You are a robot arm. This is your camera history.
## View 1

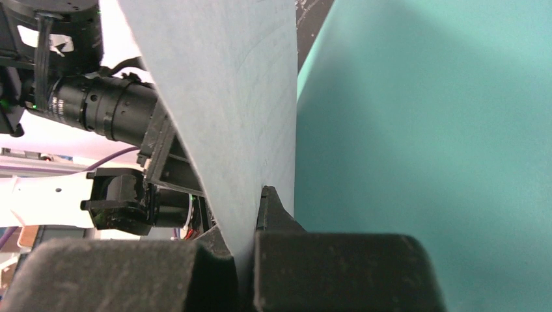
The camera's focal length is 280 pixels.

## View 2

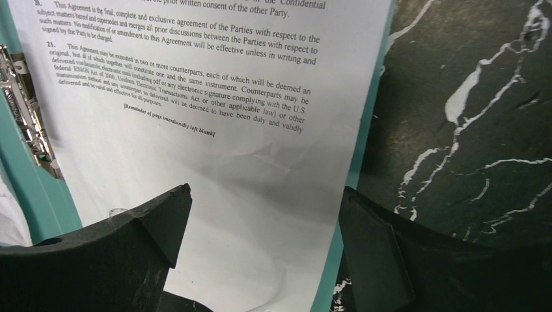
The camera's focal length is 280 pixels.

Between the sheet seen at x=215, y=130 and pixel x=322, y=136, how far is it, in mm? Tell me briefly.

Roughly 64 mm.

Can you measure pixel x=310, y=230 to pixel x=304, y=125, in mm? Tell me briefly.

Somewhere around 77 mm.

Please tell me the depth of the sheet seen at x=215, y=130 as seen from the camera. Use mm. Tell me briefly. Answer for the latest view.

Estimated at 170 mm.

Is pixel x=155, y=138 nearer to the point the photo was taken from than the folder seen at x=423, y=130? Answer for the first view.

no

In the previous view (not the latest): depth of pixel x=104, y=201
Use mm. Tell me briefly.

Depth: 361 mm.

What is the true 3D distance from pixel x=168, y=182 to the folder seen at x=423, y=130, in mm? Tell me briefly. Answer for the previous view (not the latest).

It's about 175 mm.

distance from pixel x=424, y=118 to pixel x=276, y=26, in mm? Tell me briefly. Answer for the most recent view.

It comes to 88 mm.

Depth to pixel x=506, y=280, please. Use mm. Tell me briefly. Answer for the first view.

Estimated at 112 mm.

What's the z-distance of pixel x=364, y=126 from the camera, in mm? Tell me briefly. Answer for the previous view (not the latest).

Depth: 188 mm.

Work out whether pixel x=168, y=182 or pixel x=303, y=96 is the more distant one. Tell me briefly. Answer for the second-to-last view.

My answer is pixel x=303, y=96.

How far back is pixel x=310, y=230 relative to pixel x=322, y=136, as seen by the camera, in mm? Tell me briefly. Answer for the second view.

35 mm.

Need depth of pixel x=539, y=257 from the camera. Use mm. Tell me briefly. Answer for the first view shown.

Estimated at 105 mm.

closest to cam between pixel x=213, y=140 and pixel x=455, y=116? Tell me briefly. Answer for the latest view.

Pixel x=455, y=116 is closer to the camera.

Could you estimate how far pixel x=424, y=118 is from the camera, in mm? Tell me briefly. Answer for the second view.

Maybe 144 mm.

